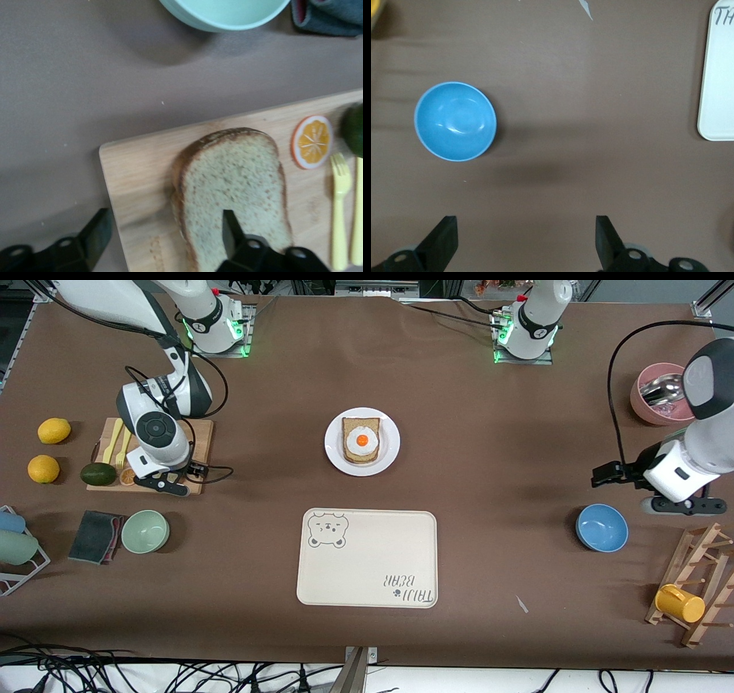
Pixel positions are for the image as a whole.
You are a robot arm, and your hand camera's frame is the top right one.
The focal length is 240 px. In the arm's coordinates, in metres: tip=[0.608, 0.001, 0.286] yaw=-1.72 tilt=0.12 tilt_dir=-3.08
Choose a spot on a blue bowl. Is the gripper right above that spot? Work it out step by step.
Blue bowl: pixel (455, 122)
Going straight down, the gripper lands at: (532, 134)
Gap right in the picture ~ -0.141 m
Gap up in the picture ~ 0.029 m
Picture right, in the arm's axes = (cos(yaw), sin(yaw)) = (cos(-1.72), sin(-1.72)) = (-0.149, -0.989)
Picture up, in the arm's axes = (-sin(yaw), cos(yaw)) = (0.989, -0.149)
Move = gap right * picture right + gap up * picture up = -0.141 * (-0.149, -0.989) + 0.029 * (0.989, -0.149) = (0.050, 0.135) m
Target = tip + move = (0.608, 0.001) + (0.050, 0.135) = (0.658, 0.136) m
Length of the move = sqrt(0.050**2 + 0.135**2) = 0.144 m
Lined up (within 0.02 m)? 0.144 >= 0.02, so no
